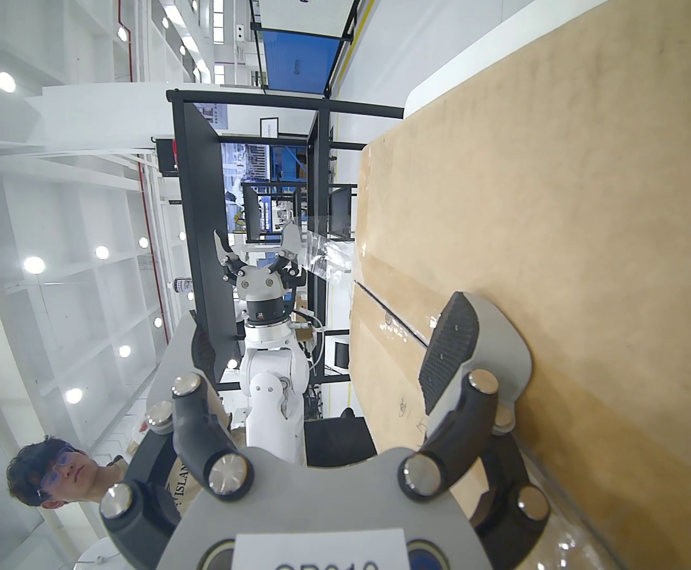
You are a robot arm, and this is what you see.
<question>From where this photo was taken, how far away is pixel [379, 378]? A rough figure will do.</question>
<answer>22 cm</answer>
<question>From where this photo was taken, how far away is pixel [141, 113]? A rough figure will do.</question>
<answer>310 cm</answer>
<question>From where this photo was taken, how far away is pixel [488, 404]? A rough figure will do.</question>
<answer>7 cm</answer>
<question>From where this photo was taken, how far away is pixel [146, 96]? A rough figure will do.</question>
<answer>304 cm</answer>
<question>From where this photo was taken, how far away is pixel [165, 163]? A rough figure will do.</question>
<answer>331 cm</answer>
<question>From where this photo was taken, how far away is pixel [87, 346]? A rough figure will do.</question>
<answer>373 cm</answer>
